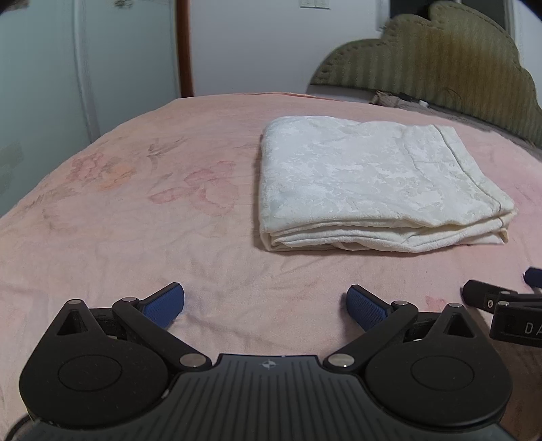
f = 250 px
(1) What is the distance between the camera and the folded cream-white damask pants at (376, 187) in cm?
Solution: 18.6 cm
(2) how far between the point at (68, 279) and the point at (419, 303)
Use cm.
Solution: 23.8 cm
(3) Depth of the point at (276, 300) from the viewer in cm?
Solution: 14.1 cm
(4) What depth does the camera see the point at (300, 92) at in cm?
Solution: 130.5 cm
